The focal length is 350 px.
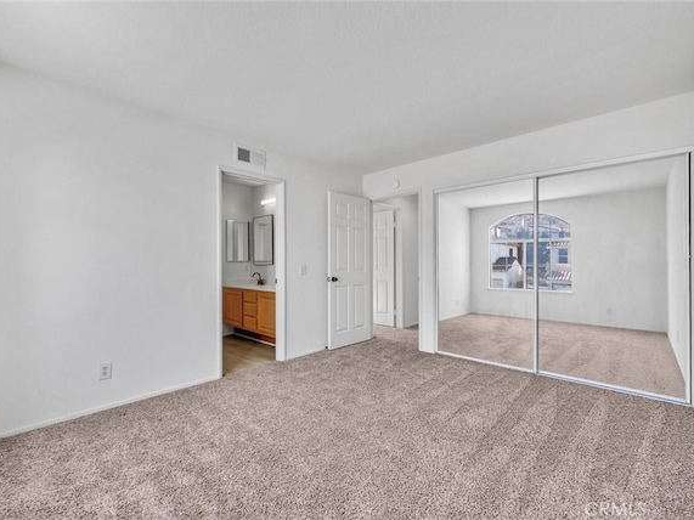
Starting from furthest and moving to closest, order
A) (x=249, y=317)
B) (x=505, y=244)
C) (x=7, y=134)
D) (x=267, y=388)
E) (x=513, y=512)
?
(x=249, y=317) > (x=505, y=244) > (x=267, y=388) > (x=7, y=134) > (x=513, y=512)

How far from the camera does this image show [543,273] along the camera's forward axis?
3575mm

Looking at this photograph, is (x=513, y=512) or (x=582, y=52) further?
(x=582, y=52)

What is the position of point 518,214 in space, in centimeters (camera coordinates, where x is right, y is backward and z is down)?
(182, -379, -49)

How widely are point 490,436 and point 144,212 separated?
3.08 meters

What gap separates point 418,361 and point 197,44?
3.52 m

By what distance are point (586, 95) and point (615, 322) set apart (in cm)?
202

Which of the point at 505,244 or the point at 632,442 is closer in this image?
the point at 632,442

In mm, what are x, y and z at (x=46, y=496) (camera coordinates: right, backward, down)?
(-1471, -1646, 1156)

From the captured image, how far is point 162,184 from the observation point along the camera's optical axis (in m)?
2.94

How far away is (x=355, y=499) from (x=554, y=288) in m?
2.87

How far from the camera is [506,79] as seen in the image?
2.50 m

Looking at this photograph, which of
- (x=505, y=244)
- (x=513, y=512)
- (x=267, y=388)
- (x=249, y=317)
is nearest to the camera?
(x=513, y=512)

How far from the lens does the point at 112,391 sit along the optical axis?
2653 mm

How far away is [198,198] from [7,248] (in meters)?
1.38

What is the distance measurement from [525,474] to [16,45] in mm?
3779

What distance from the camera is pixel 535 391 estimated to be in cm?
307

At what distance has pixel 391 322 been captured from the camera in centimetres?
589

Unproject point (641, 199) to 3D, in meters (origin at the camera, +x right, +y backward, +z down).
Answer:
(2.52, -3.09, -0.52)

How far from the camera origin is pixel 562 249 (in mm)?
3482

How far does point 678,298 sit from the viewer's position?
2900mm

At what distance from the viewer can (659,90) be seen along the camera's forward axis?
273 cm
